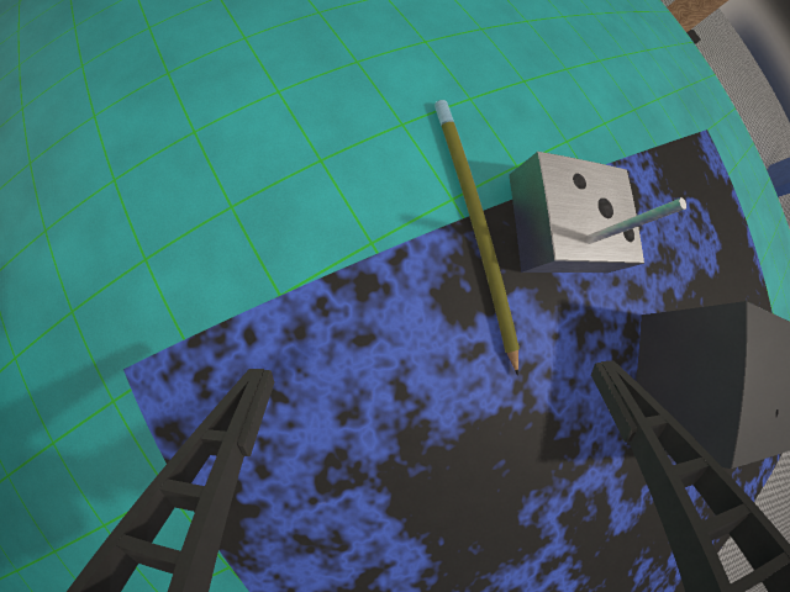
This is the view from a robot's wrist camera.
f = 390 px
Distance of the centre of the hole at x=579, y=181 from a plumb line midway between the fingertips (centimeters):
12.5 cm
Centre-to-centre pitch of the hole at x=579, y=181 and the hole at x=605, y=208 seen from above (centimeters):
2.0 cm
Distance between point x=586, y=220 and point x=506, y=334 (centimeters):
6.8 cm
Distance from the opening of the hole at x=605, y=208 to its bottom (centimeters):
0.6 cm
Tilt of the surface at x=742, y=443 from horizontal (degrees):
1 deg
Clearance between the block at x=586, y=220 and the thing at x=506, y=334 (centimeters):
1.5 cm
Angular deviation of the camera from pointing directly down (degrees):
15 deg
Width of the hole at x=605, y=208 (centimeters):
1.1 cm
